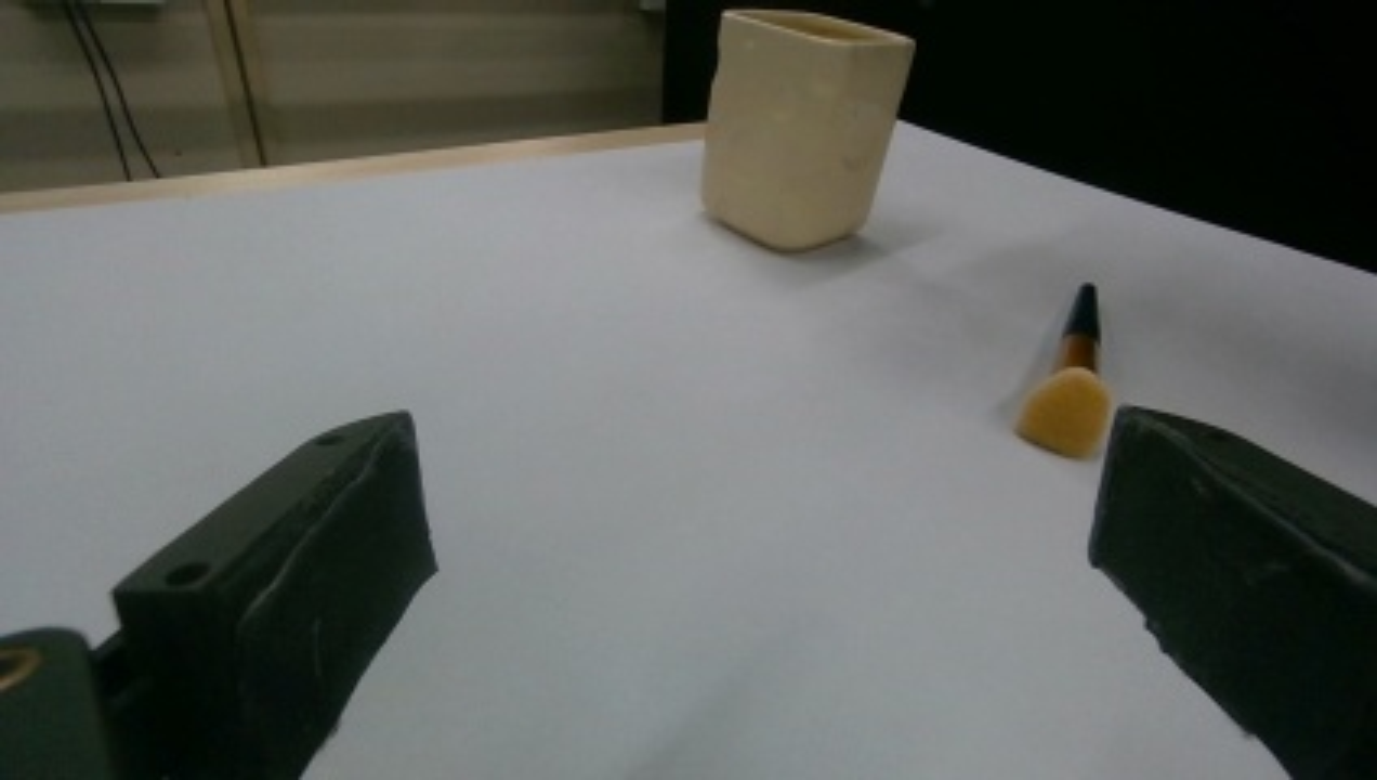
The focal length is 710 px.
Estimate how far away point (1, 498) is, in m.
0.189
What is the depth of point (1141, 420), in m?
0.083
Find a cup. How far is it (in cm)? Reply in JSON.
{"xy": [810, 79], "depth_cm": 33.1}
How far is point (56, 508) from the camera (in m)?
0.188
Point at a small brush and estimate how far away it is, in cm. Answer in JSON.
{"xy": [1063, 420], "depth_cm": 26.2}
